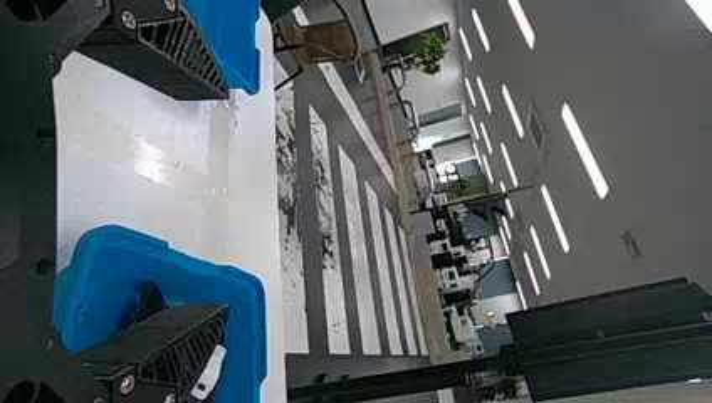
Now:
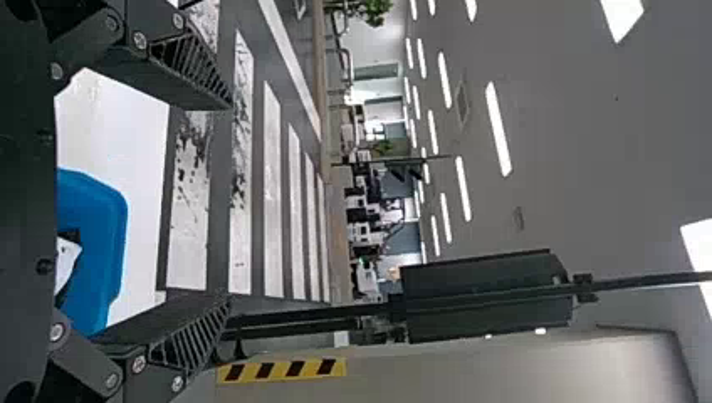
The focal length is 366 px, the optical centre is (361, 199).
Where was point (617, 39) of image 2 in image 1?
[710, 28]
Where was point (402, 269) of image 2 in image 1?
[508, 316]
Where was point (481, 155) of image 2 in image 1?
[568, 180]
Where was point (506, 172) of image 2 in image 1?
[602, 193]
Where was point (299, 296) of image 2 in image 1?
[396, 351]
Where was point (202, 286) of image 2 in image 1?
[306, 349]
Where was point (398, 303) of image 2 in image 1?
[512, 355]
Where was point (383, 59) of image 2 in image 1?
[445, 102]
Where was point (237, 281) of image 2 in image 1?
[336, 341]
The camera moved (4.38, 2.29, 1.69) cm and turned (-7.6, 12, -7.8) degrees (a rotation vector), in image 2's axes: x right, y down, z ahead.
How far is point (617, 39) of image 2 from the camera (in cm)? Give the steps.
Same point in image 1: (710, 28)
Lens distortion: small
Without the rotation = (710, 28) rotated by (7.6, -12, 7.8) degrees = (621, 39)
Shift in x = 621 - 617 = 4 px, too small to triangulate
Estimated depth ≈ 230.6 cm
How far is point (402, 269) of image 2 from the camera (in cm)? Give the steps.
Same point in image 1: (508, 316)
Lens distortion: small
Without the rotation = (508, 316) rotated by (7.6, -12, 7.8) degrees = (409, 272)
Shift in x = 409 - 402 = 7 px, too small to triangulate
Estimated depth ≈ 168.0 cm
